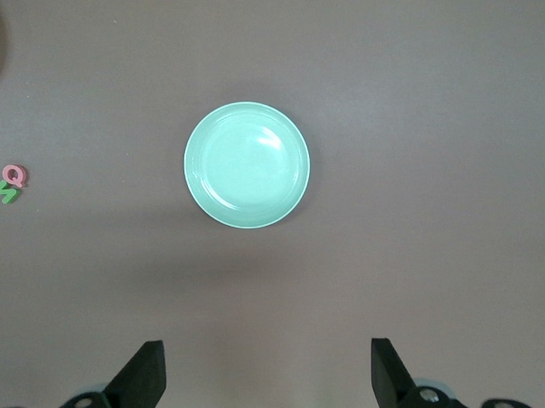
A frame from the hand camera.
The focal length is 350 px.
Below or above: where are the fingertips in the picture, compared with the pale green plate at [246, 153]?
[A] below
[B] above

A

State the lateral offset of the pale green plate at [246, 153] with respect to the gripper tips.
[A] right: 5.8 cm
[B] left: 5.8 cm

B

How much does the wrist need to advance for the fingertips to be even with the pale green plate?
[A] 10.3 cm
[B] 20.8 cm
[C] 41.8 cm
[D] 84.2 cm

C

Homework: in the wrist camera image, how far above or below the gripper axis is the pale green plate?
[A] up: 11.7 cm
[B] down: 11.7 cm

A

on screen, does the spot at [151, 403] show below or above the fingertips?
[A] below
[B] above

A

